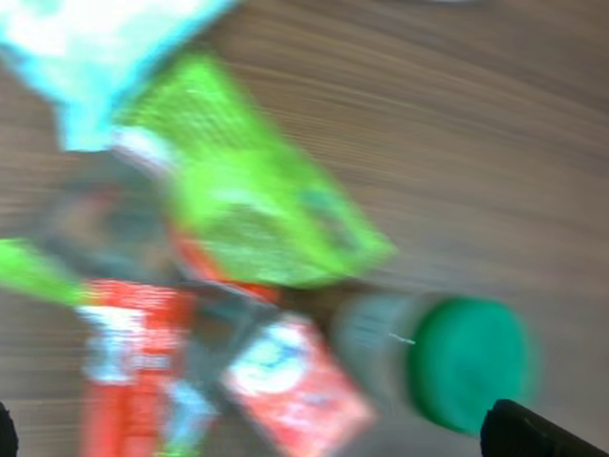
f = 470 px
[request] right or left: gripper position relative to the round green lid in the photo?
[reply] left
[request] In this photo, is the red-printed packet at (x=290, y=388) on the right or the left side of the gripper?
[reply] right
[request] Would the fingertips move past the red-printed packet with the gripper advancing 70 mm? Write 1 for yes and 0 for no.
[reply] 0
